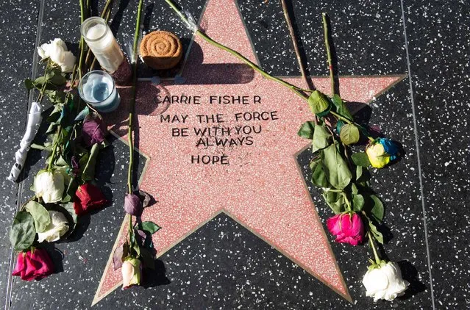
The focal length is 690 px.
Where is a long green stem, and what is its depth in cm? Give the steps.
Position in the image: (329, 53)
Edge pixels: (323, 13), (334, 94)
Span in the image = √((334 - 323)² + (94 - 13)²) = 82 px
Physical span ≈ 19.3 cm
Depth = focal length · physical span / span in the image = 690 · 19.3 / 82 = 162.4 cm
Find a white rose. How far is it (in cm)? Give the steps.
Position in the image: (385, 282)
Edge pixels: (362, 282), (407, 281)
Span in the image = √((407 - 362)² + (282 - 281)²) = 45 px
Physical span ≈ 9.2 cm
Depth = focal length · physical span / span in the image = 690 · 9.2 / 45 = 141.1 cm
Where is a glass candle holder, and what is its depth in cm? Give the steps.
Position in the image: (102, 43)
Edge pixels: (87, 18), (117, 69)
Span in the image = √((117 - 87)² + (69 - 18)²) = 59 px
Physical span ≈ 12.5 cm
Depth = focal length · physical span / span in the image = 690 · 12.5 / 59 = 146.2 cm
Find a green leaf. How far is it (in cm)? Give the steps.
Position in the image: (335, 167)
Edge pixels: (328, 146), (343, 188)
Span in the image = √((343 - 328)² + (188 - 146)²) = 45 px
Physical span ≈ 9.6 cm
Depth = focal length · physical span / span in the image = 690 · 9.6 / 45 = 147.2 cm
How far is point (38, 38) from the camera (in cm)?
165.4
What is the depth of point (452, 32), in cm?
165.0
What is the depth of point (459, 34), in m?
1.650
